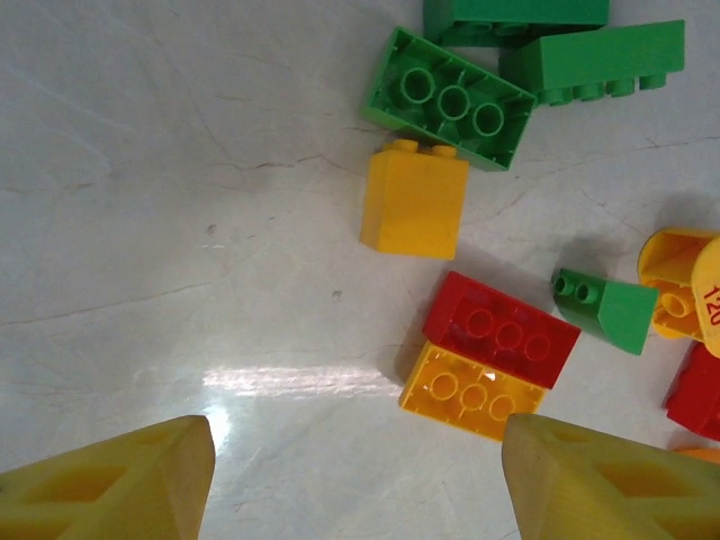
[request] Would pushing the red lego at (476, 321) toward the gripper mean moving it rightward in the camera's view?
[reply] No.
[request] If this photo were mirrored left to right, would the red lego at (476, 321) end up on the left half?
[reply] Yes.
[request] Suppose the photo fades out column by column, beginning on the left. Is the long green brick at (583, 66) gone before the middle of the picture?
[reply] No.
